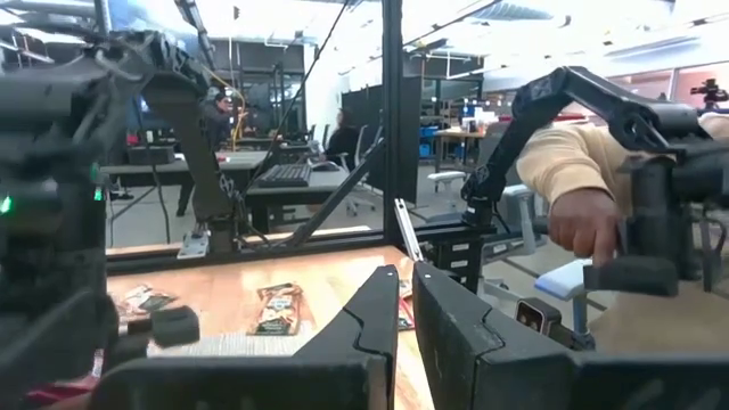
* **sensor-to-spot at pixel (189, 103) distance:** 19 inches
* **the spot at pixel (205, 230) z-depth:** 31 inches
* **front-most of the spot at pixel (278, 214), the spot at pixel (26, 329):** the spot at pixel (26, 329)
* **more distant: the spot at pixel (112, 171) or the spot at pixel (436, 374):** the spot at pixel (112, 171)
